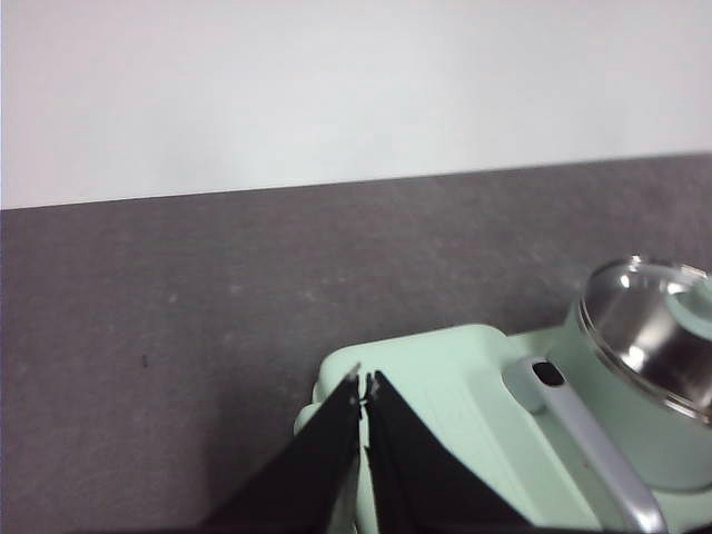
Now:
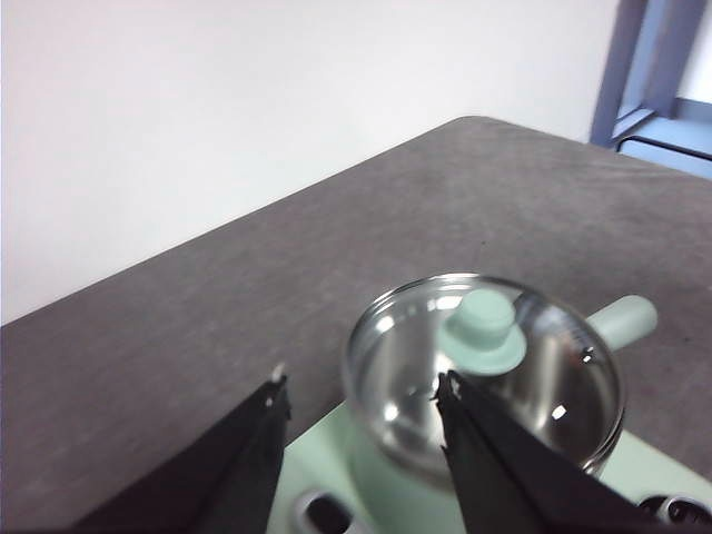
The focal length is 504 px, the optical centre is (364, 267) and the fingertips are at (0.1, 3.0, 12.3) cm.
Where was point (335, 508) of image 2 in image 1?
[556, 370]
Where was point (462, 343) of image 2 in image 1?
[691, 312]
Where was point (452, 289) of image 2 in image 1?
[684, 279]
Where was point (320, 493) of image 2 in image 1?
[543, 360]
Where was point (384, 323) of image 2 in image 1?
[624, 279]
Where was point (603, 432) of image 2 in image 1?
out of view
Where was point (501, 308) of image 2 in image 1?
out of view
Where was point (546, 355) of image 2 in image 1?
out of view
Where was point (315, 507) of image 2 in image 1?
[541, 366]
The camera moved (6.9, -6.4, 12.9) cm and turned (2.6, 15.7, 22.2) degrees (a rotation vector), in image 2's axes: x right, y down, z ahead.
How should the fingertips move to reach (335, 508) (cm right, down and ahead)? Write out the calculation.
Match in image 1: (556, 370)
Lens distortion: small
Without the rotation = (556, 370) rotated by (-2.6, -15.7, -22.2) degrees = (440, 336)
Shift in y = 336 - 508 = -172 px
Pixels from centre = 336 - 267 = 69 px
Depth = (focal length · move down - pixels from centre · move ahead) / shift = (504 · (-6.4) - 69 · 12.9) / (-172) = (-3225.6 - 890.1) / (-172) = -4115.7 / (-172) = 23.9 cm
Right of the camera = (x - centre x) · depth / focal length = (335 - 364) · 23.9 / 504 = -1.4 cm
Down from the camera = (y - centre y) · depth / focal length = (508 - 267) · 23.9 / 504 = 11.4 cm
Offset = (right, down, depth) - fingertips = (-1.4, 11.4, 23.9) - (0.1, 3.0, 12.3) = (-1.5, 8.4, 11.6) cm
Between the fingers? no
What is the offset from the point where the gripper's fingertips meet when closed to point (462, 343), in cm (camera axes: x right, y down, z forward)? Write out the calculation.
Match in image 1: (691, 312)
Lens distortion: small
Without the rotation = (691, 312) rotated by (-2.6, -15.7, -22.2) degrees = (521, 241)
Shift in y = 241 - 343 = -102 px
Pixels from centre = 241 - 267 = -26 px
Depth = (focal length · move down - pixels from centre · move ahead) / shift = (504 · (-6.4) - (-26) · 12.9) / (-102) = (-3225.6 - (-335.4)) / (-102) = -2890.2 / (-102) = 28.3 cm
Right of the camera = (x - centre x) · depth / focal length = (462 - 364) · 28.3 / 504 = 5.5 cm
Down from the camera = (y - centre y) · depth / focal length = (343 - 267) · 28.3 / 504 = 4.3 cm
Offset = (right, down, depth) - fingertips = (5.5, 4.3, 28.3) - (0.1, 3.0, 12.3) = (5.4, 1.3, 16.0) cm
Between the fingers? no
